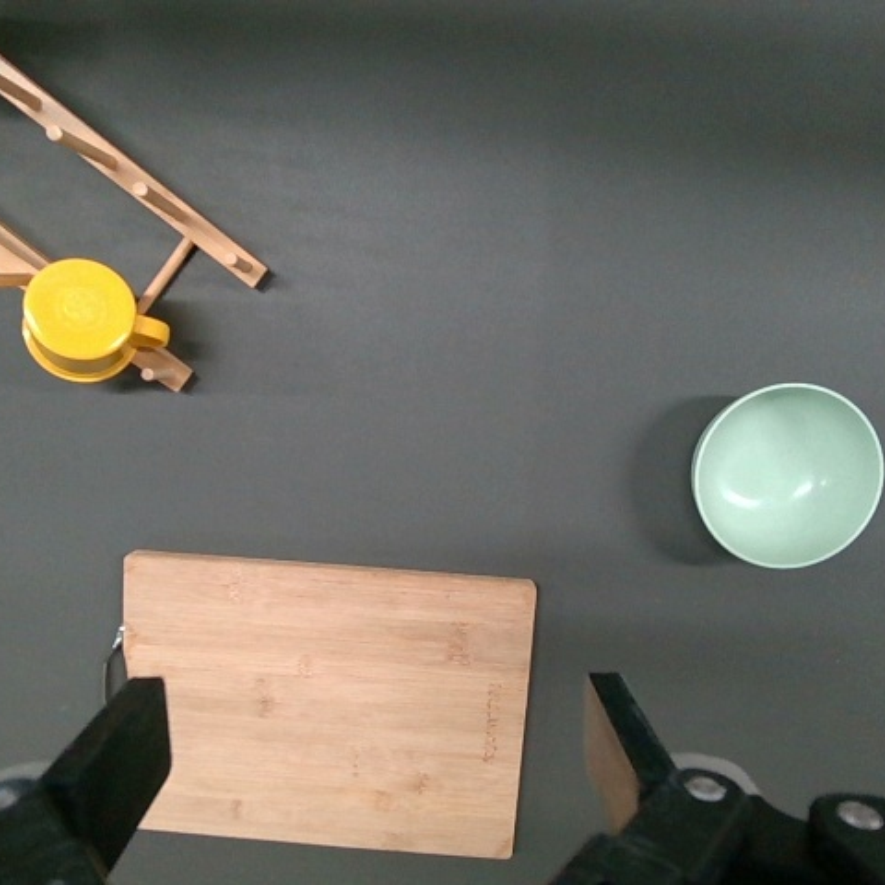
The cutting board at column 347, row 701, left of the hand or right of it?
left
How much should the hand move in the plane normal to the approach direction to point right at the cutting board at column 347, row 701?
left: 53mm, then down: 180mm
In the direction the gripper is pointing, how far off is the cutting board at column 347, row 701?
405mm
